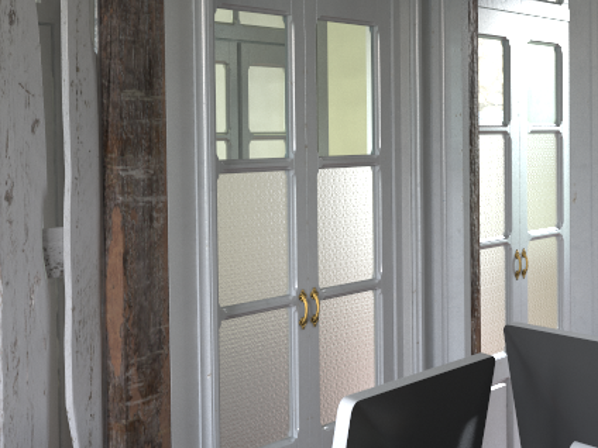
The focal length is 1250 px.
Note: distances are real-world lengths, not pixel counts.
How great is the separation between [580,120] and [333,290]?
96 centimetres

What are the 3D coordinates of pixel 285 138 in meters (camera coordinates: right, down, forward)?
(-0.04, -0.26, 3.74)

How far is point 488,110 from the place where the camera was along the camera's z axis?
4.89 meters

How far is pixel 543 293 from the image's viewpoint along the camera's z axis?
17.6 ft

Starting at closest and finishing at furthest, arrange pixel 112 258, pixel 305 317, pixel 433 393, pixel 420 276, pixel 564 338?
pixel 433 393
pixel 564 338
pixel 112 258
pixel 305 317
pixel 420 276

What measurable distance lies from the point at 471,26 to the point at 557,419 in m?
2.25

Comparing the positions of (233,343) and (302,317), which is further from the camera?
(302,317)

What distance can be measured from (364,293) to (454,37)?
3.06 feet

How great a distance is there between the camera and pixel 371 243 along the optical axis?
4.18 metres

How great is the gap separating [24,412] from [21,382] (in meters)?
0.07

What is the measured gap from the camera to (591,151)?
405 centimetres

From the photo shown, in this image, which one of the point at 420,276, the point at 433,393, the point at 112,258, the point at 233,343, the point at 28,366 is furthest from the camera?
the point at 420,276

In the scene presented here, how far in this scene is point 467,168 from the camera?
4.34 meters

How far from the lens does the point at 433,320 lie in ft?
14.5

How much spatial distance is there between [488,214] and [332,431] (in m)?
1.32

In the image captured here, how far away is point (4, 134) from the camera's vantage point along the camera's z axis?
2.78 m

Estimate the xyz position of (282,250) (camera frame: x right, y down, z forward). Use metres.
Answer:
(-0.05, 0.08, 3.74)

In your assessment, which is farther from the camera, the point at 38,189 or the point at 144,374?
the point at 144,374

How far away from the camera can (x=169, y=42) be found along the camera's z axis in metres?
3.18

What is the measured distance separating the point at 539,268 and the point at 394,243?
127cm

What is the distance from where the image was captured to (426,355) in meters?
4.39

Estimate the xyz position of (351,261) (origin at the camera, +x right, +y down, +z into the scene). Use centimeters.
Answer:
(17, 12, 408)

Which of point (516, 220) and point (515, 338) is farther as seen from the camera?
point (516, 220)
